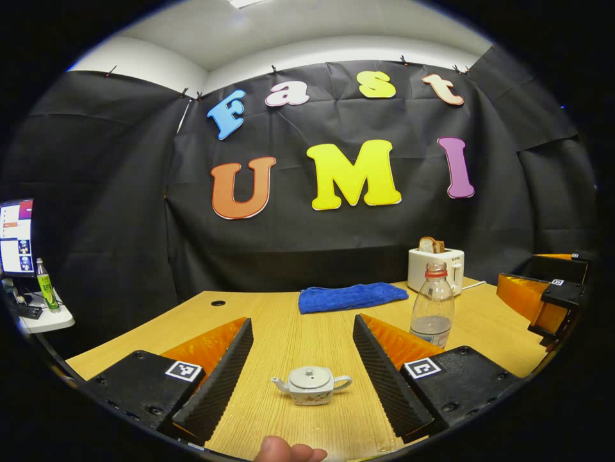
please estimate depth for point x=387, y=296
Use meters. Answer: 0.575 m
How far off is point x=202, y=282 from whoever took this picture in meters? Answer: 0.814 m
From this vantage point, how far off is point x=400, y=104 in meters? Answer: 0.722 m
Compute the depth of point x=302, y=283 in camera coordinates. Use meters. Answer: 0.754 m
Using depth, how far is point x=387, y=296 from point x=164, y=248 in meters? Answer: 0.932 m
